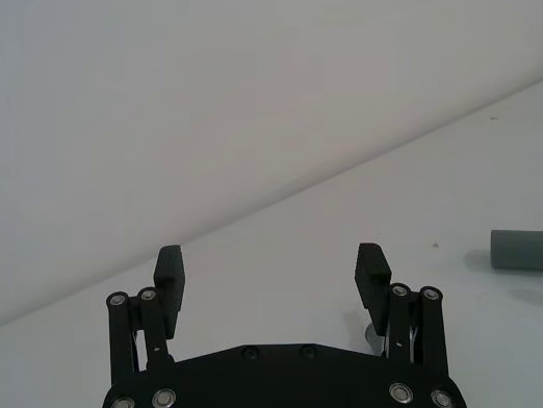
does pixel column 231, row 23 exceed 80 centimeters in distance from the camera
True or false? false
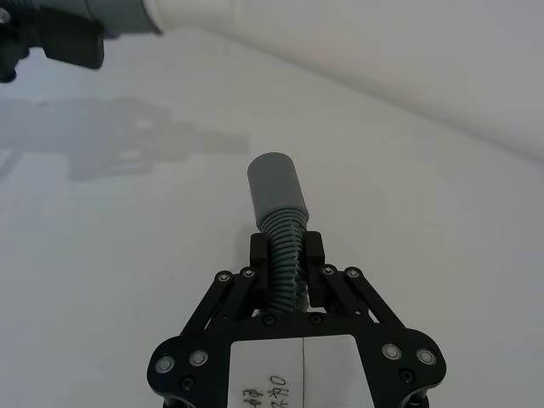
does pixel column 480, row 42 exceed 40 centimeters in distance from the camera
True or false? false
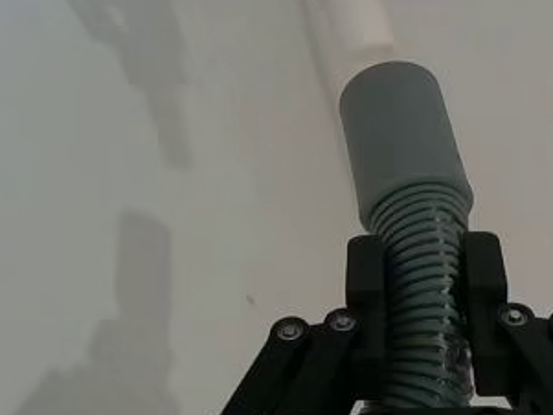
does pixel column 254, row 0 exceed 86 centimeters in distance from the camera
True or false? false
